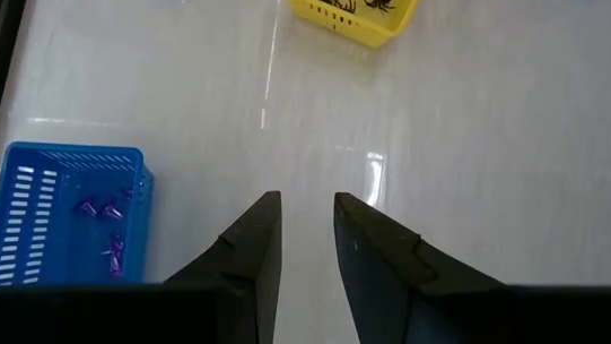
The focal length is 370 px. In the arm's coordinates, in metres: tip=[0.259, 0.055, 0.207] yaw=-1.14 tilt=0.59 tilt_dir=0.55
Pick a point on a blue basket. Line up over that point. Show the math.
Blue basket: pixel (29, 208)
Going straight down, the gripper lands at: (308, 224)
Error right in the picture ~ -0.231 m
Error up in the picture ~ 0.014 m
Picture right, in the arm's axes = (cos(yaw), sin(yaw)) = (cos(-1.14), sin(-1.14)) = (0.418, -0.909)
Picture up, in the arm's axes = (-sin(yaw), cos(yaw)) = (0.909, 0.418)
Move = error right * picture right + error up * picture up = -0.231 * (0.418, -0.909) + 0.014 * (0.909, 0.418) = (-0.084, 0.216) m
Target = tip + move = (0.259, 0.055) + (-0.084, 0.216) = (0.175, 0.271) m
Length of the move = sqrt((-0.084)**2 + 0.216**2) = 0.232 m
Lined up before the move (within 0.02 m)? 0.232 >= 0.02, so no
